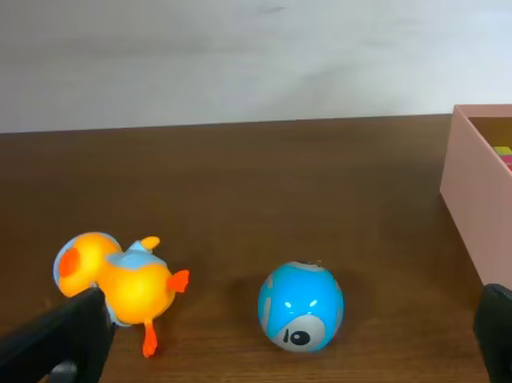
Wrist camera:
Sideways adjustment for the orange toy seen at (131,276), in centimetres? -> Left: 11.7cm
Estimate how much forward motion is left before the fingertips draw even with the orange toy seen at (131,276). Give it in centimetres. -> 14.1cm
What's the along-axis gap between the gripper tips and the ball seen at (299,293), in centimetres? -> 11.4cm
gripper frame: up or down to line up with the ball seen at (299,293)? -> Down
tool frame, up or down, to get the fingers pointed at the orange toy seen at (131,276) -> Down
